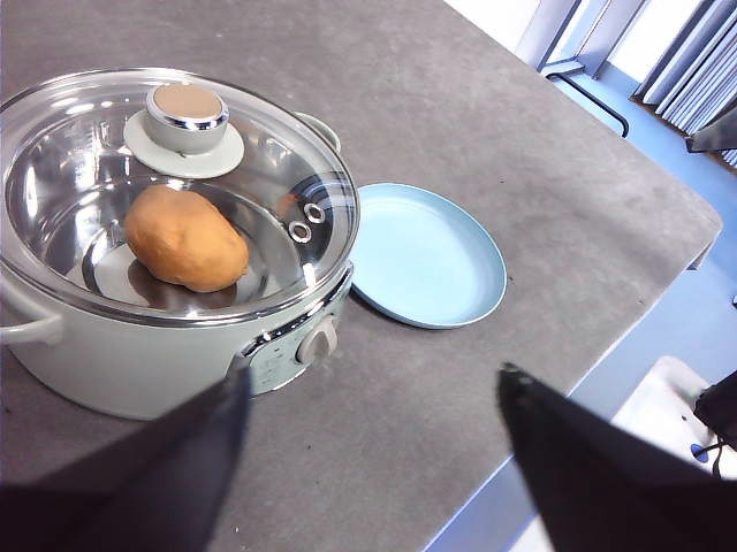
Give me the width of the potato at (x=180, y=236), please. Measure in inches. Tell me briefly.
Approximately 3.5 inches.

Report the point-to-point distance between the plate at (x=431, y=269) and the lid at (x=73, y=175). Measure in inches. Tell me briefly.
13.4 inches

